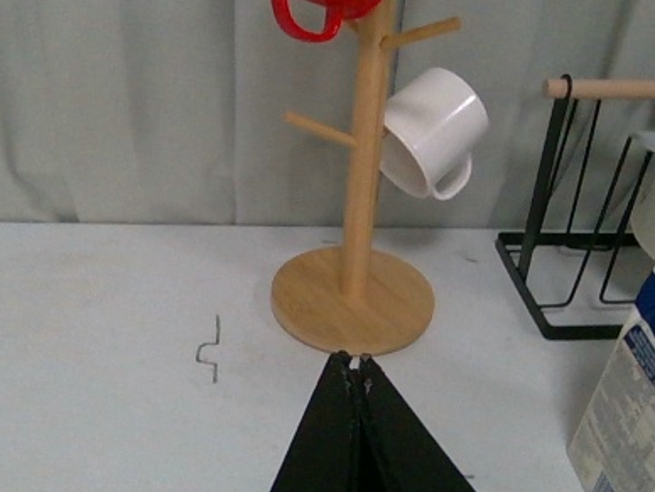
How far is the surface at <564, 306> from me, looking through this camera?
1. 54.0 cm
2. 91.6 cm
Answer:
1.
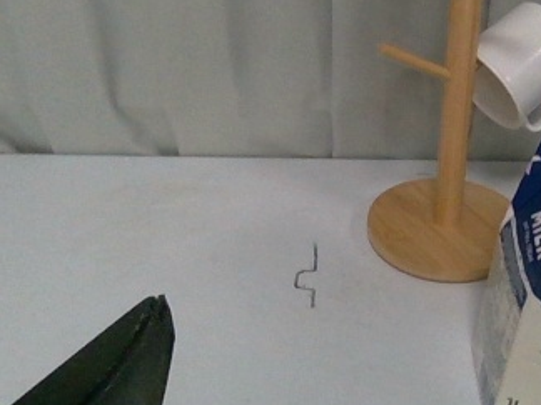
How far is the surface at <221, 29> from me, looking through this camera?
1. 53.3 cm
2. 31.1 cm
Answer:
1.
